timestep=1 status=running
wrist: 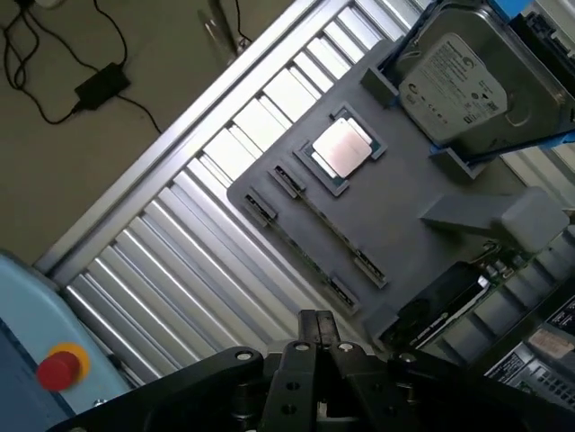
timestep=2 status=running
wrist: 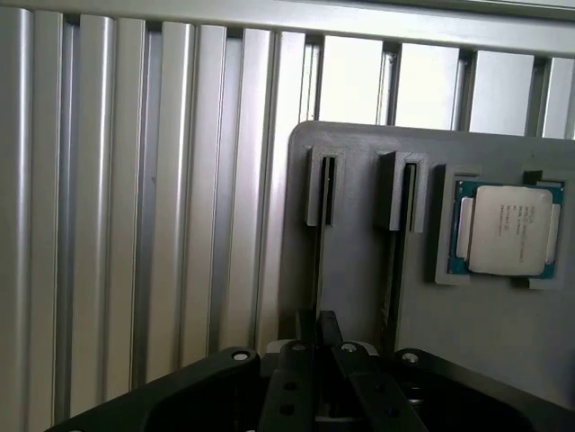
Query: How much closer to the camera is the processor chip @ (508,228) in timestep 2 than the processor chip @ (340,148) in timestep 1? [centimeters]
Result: 14.7cm
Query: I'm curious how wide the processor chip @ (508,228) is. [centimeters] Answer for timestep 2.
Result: ~5.1cm
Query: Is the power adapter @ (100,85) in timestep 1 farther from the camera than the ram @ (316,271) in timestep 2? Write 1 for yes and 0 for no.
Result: 1
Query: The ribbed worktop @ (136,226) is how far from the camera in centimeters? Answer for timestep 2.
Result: ~18.0cm
